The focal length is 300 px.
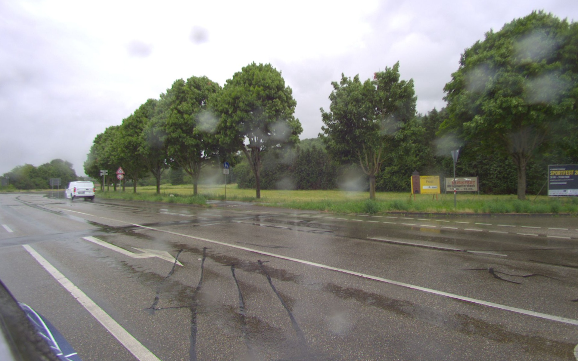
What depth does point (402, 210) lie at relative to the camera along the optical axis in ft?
49.3

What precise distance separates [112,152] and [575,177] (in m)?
49.5

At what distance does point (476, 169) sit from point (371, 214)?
1206 inches

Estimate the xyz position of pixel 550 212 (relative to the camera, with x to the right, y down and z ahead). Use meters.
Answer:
(12.18, 1.47, 13.75)

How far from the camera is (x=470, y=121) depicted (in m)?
19.9

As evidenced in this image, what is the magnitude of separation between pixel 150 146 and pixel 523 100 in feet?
97.0

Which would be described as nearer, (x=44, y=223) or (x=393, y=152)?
(x=44, y=223)

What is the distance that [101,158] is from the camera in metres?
49.4

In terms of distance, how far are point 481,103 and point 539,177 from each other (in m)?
24.0

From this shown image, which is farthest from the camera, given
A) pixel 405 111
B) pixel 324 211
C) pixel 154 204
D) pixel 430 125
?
pixel 430 125

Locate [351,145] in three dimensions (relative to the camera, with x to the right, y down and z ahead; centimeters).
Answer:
(465, -232, 2083)

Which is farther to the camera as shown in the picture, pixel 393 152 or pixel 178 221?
pixel 393 152

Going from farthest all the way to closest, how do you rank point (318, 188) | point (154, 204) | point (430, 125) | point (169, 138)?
point (318, 188) → point (430, 125) → point (169, 138) → point (154, 204)

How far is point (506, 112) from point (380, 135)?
22.5 feet

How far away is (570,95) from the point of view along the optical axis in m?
16.0

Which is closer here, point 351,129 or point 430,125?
point 351,129

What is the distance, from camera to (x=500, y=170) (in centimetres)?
3611

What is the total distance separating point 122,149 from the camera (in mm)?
35112

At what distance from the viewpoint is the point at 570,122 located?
16261 mm

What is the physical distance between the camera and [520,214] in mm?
13712

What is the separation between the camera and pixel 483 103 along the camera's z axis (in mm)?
18114

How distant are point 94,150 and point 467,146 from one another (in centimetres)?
6125

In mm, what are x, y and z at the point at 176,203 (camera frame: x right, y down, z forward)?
(-8012, 1768, 22333)
